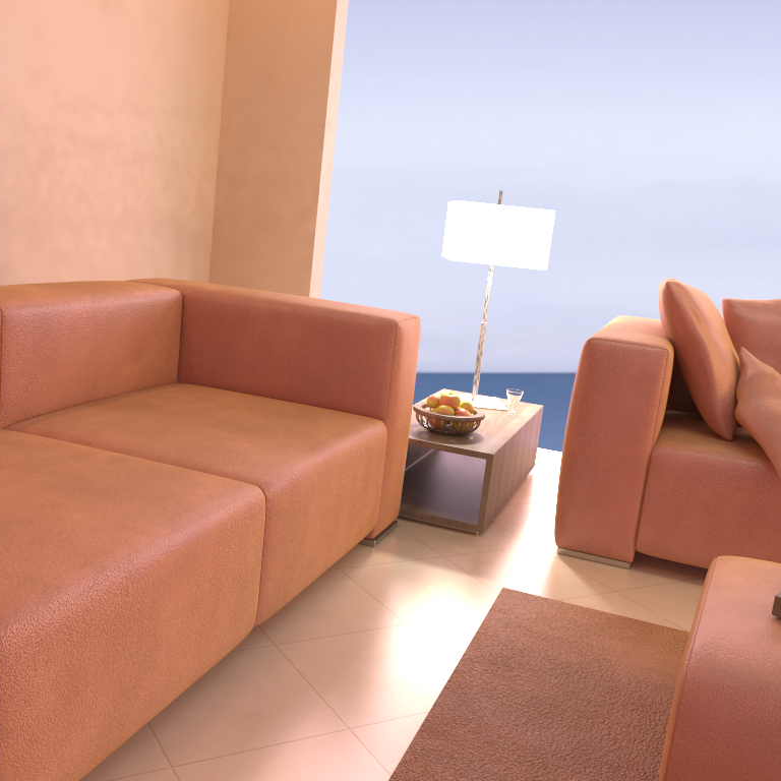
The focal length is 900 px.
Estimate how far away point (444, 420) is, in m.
2.915
